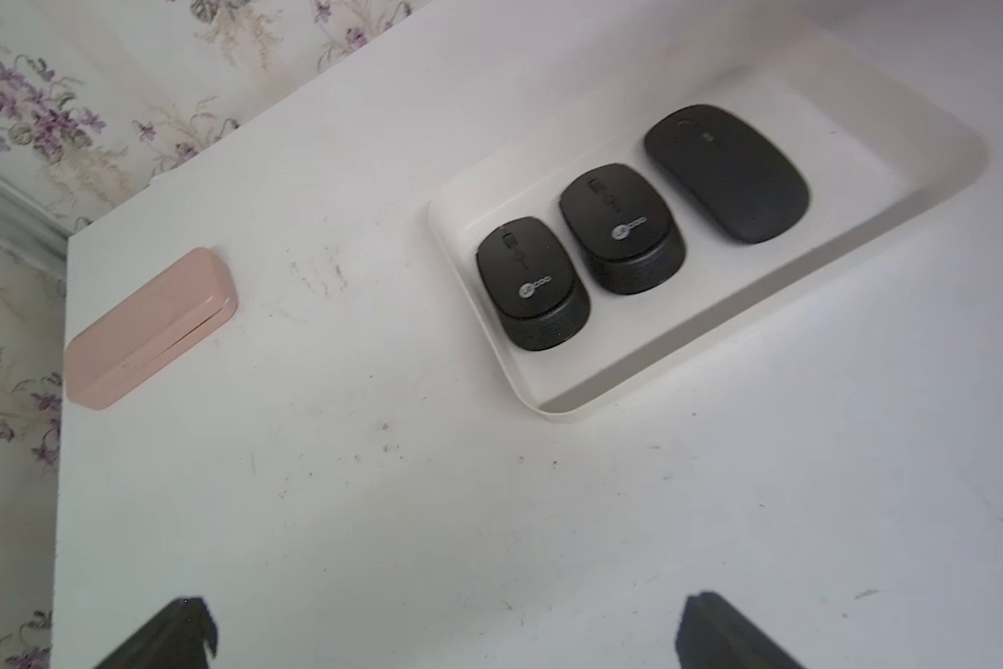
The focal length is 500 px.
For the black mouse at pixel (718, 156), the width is 0.059m.
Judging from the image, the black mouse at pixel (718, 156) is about 0.106m long.
